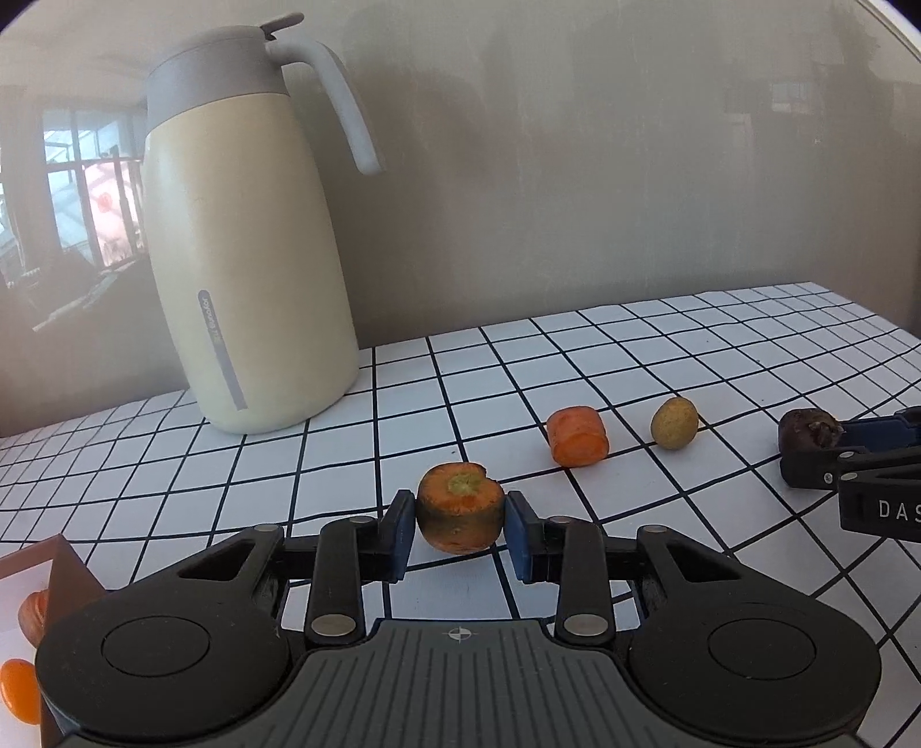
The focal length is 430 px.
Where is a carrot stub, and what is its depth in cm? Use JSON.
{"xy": [459, 507], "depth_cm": 14.3}
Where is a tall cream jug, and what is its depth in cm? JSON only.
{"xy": [252, 270], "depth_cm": 22.2}
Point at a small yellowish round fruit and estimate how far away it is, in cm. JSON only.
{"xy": [673, 423], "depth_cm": 20.0}
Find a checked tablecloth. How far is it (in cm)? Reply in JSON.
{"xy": [719, 357], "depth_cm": 28.8}
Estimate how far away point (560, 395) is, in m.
0.272
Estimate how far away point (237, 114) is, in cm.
18.4
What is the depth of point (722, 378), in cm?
26.3
